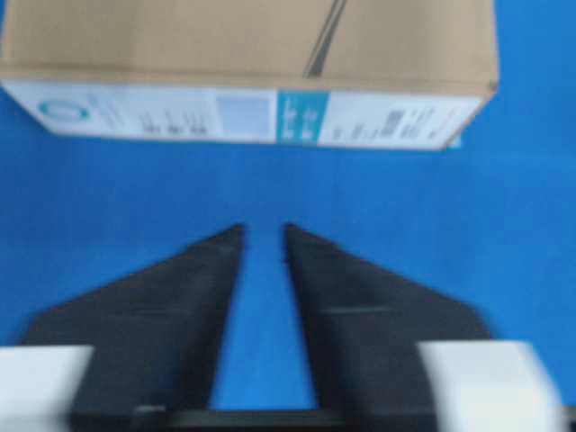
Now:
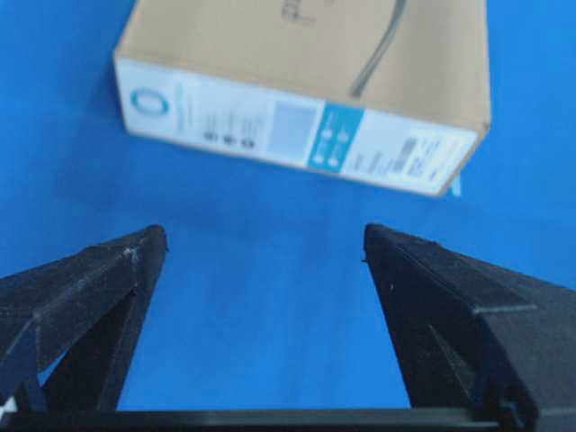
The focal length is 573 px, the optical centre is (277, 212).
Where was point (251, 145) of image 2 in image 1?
[202, 130]
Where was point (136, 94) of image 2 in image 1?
[44, 104]
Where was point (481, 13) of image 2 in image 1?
out of view
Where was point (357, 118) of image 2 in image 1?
[323, 99]
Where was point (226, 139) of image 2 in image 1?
[170, 129]
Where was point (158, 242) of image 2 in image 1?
on the gripper
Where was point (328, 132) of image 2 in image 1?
[292, 114]
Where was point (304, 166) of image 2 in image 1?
[273, 141]
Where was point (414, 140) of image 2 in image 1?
[401, 112]
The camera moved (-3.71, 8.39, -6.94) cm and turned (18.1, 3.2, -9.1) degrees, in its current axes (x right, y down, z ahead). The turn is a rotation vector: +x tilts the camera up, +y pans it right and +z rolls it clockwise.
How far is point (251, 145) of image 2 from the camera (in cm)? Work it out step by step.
In image 1: (202, 130)
Lens distortion: small
Corrected for the turn = (202, 130) rotated by (-18.1, -3.2, 9.1) degrees = (168, 298)
Shift in y = 298 - 145 = 153 px
Pixels from centre = 298 - 212 = 86 px
Depth = (focal length * move down - pixels from centre * move ahead) / shift = (573 * 8.39 - 86 * (-6.94)) / 153 = (4807.47 - (-596.84)) / 153 = 5404.31 / 153 = 35.3 cm
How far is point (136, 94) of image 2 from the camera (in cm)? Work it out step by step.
In image 1: (44, 104)
Lens distortion: small
Corrected for the turn = (44, 104) rotated by (-18.1, -3.2, 9.1) degrees = (17, 247)
Shift in y = 247 - 94 = 153 px
Pixels from centre = 247 - 212 = 35 px
Depth = (focal length * move down - pixels from centre * move ahead) / shift = (573 * 8.39 - 35 * (-6.94)) / 153 = (4807.47 - (-242.9)) / 153 = 5050.37 / 153 = 33.0 cm
